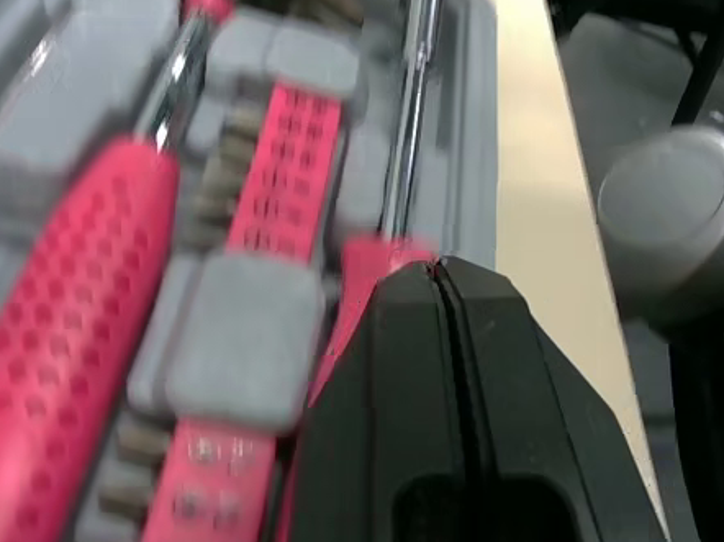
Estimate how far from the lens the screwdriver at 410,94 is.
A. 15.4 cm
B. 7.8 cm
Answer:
A
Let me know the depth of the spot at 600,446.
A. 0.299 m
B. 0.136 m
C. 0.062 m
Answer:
C
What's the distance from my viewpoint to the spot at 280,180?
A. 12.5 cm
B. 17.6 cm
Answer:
A
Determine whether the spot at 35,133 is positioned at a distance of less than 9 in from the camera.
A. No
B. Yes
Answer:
B
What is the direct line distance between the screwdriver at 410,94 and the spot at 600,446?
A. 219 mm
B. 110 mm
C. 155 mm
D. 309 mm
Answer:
B
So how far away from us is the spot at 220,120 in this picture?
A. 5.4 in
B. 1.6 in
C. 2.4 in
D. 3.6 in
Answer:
A
